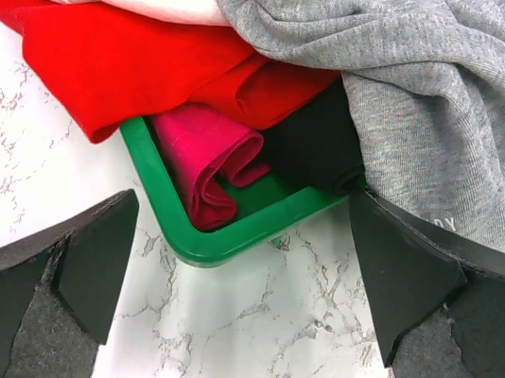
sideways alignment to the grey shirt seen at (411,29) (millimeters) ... right by 58
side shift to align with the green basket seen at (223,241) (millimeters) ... left by 8
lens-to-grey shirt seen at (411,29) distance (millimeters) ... 125
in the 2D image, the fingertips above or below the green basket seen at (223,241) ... above
